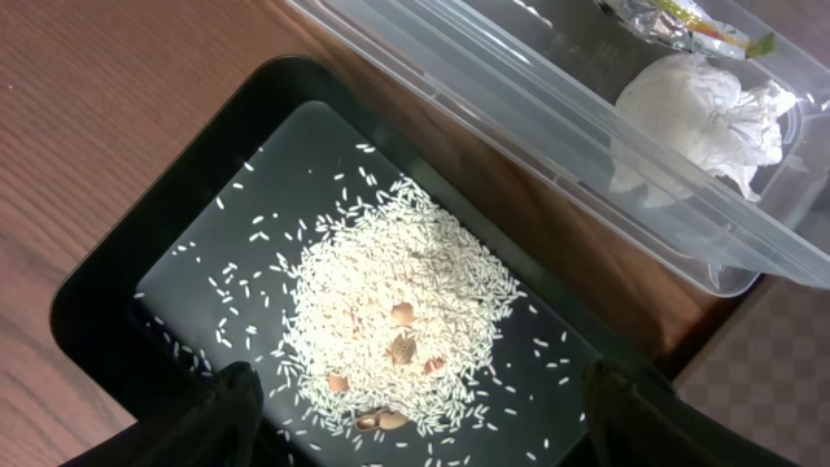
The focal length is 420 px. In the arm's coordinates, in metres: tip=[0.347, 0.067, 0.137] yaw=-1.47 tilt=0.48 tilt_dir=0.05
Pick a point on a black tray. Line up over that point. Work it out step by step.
Black tray: pixel (292, 95)
Where the gripper would land: (409, 300)
Gap right in the picture ~ -0.065 m
Gap up in the picture ~ 0.112 m
Picture right, in the arm's axes = (cos(yaw), sin(yaw)) = (cos(-1.47), sin(-1.47)) = (0.101, -0.995)
Picture up, in the arm's axes = (-sin(yaw), cos(yaw)) = (0.995, 0.101)
Move = gap right * picture right + gap up * picture up = -0.065 * (0.101, -0.995) + 0.112 * (0.995, 0.101) = (0.105, 0.076) m
Target = tip + move = (0.347, 0.067) + (0.105, 0.076) = (0.452, 0.143) m
Length of the move = sqrt(0.105**2 + 0.076**2) = 0.130 m
Lined up before moving (within 0.02 m)? 0.130 >= 0.02, so no
